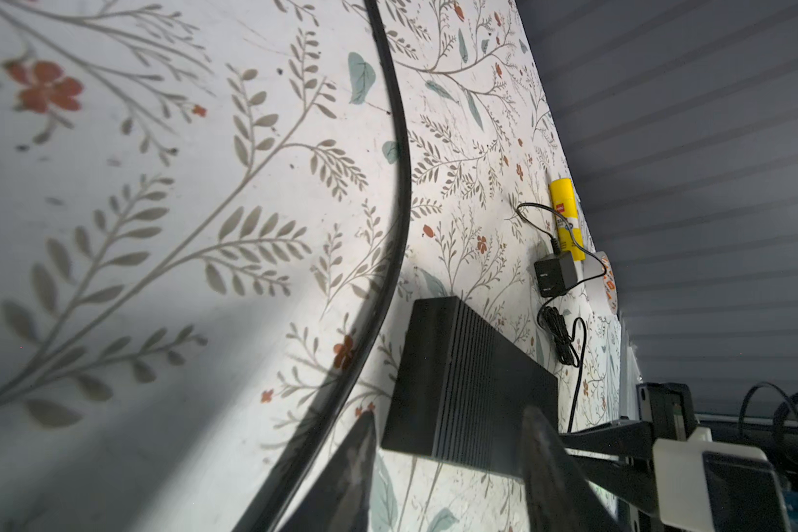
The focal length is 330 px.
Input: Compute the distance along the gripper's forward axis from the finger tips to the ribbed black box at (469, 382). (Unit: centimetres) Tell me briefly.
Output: The ribbed black box is 5.3 cm ahead.
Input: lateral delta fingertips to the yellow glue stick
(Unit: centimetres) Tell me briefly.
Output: That's 14.4 cm to the right.
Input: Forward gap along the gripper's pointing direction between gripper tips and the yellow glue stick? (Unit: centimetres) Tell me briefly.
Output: Roughly 32.6 cm ahead of the tips.
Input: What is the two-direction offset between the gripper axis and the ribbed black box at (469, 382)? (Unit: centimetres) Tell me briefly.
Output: You'd move 1.2 cm to the right and 4.3 cm down.
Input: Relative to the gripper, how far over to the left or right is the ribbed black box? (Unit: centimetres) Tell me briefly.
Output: Looks like 1.2 cm to the right.
